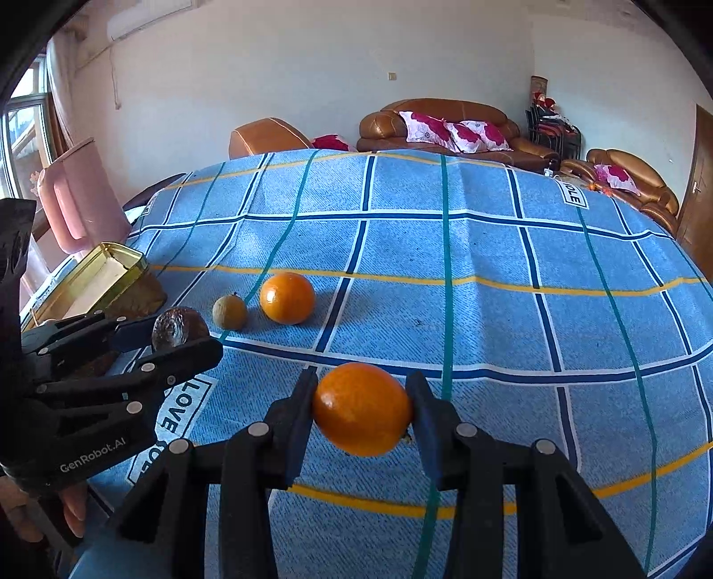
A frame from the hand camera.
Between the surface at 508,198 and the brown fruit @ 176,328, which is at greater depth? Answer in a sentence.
Of the surface at 508,198 and the brown fruit @ 176,328, the more remote from the camera is the surface at 508,198.
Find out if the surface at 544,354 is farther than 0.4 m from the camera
No.
